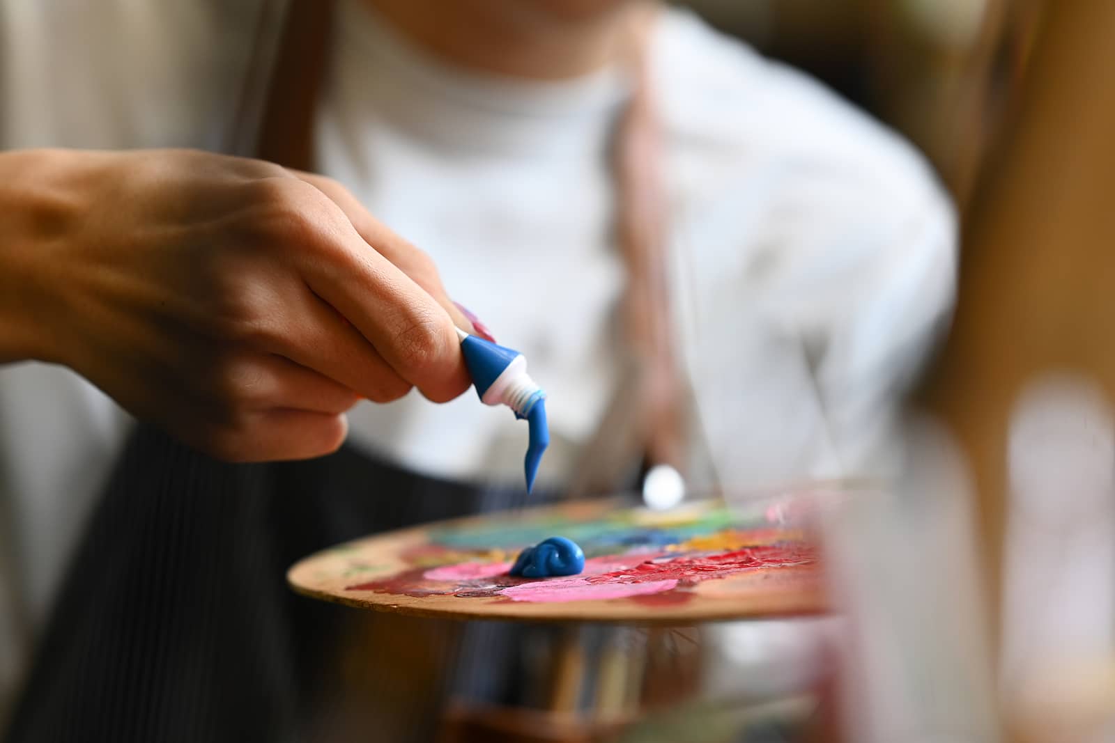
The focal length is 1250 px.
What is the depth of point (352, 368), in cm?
43.6
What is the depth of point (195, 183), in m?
0.423
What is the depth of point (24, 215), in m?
0.437
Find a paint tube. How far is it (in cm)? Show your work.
Pixel: (509, 391)
Opposite edges: (458, 329), (541, 462)
Apparent size = √((541 − 458)² + (462 − 329)²) = 157 px
Real size ≈ 5.5 cm
Depth = focal length × real size ÷ apparent size = 1250 × 5.5 ÷ 157 = 43.8 cm
